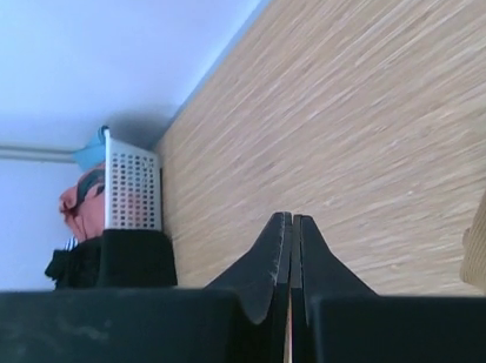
Seen from the camera, the offset of the white basket at column 132, row 168 from the cloth at column 82, row 209 is 116mm to the right, 79mm up and 54mm back.
To bring the black garment at column 72, row 268 to the horizontal middle of the image, push it to the right.
In image terms, the vertical direction the white basket at column 132, row 168 must move to reach the black garment at column 72, row 268 is down.
